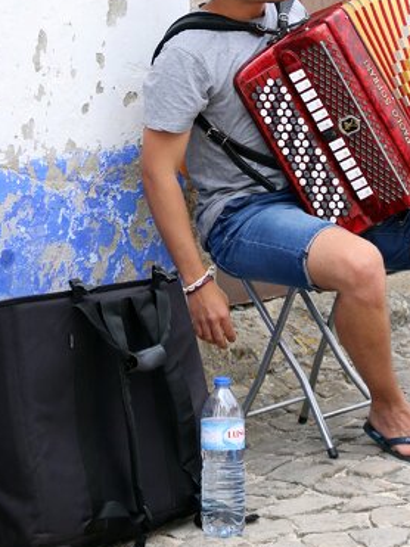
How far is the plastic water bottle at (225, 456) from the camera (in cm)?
394.3
